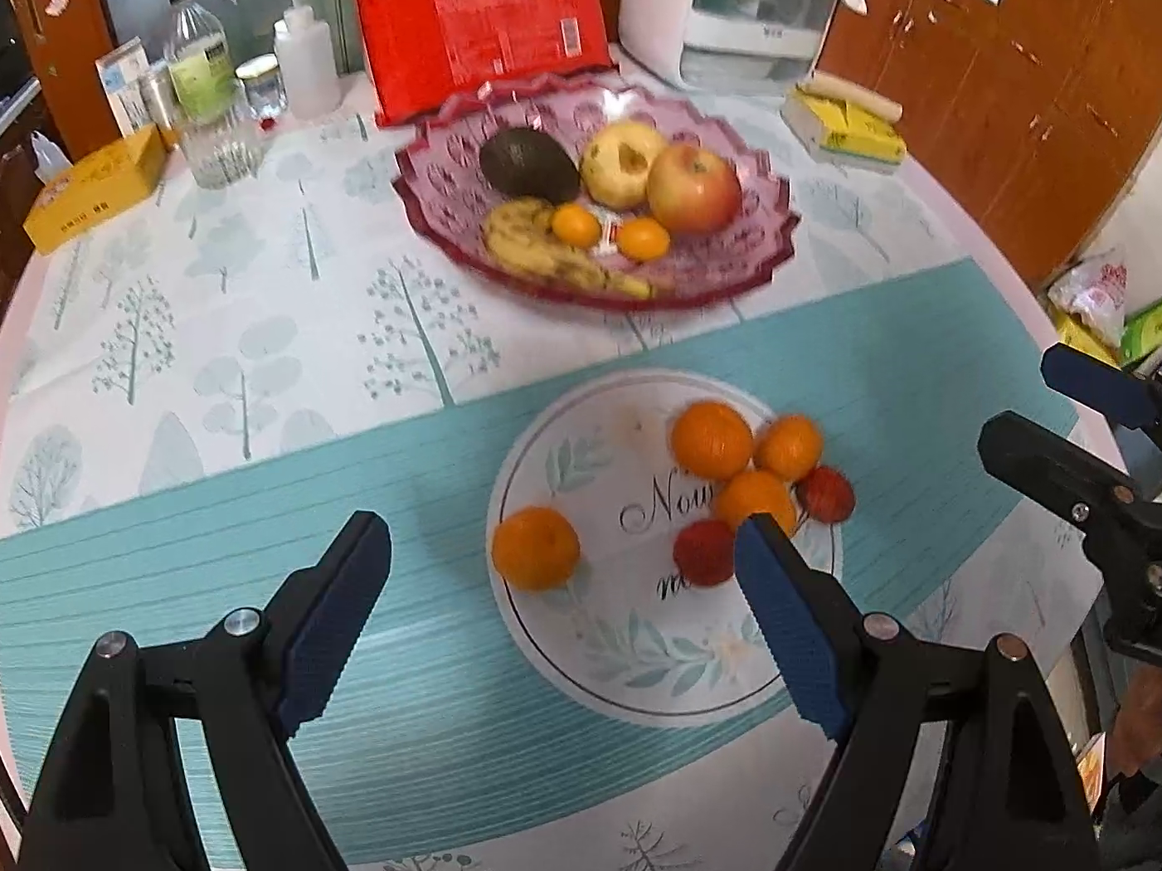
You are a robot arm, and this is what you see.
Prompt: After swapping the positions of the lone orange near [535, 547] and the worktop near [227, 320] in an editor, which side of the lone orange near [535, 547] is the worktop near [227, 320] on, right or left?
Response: right

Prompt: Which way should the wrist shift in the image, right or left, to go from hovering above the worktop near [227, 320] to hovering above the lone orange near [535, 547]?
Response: right

